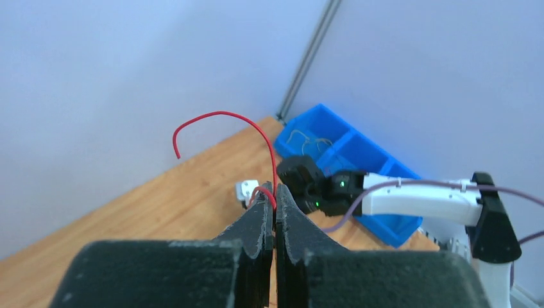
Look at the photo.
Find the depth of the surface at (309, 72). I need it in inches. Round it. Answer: 37
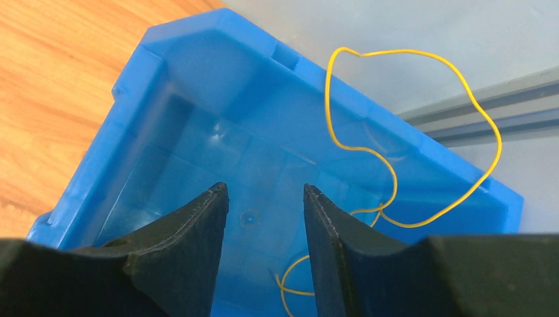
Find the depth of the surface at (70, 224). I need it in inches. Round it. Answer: 5
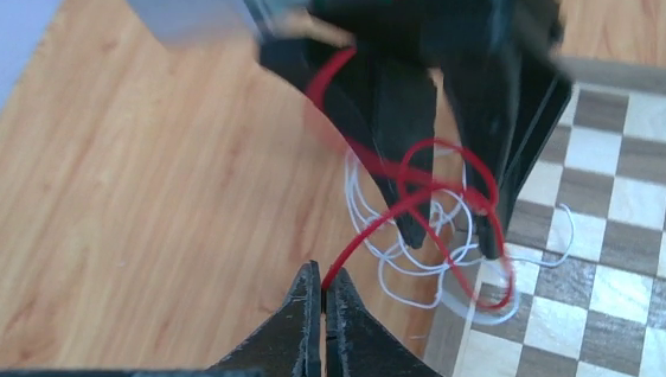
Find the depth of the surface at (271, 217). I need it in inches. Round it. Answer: 15
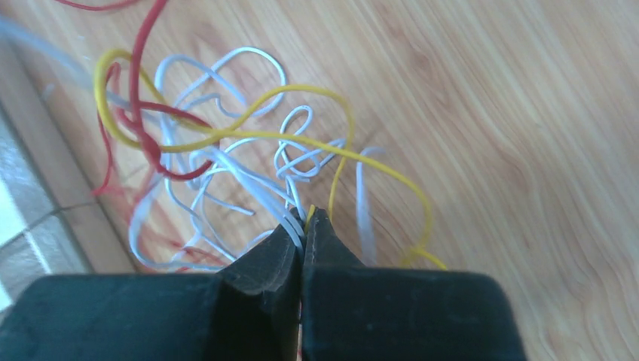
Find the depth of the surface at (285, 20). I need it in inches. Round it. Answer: 6
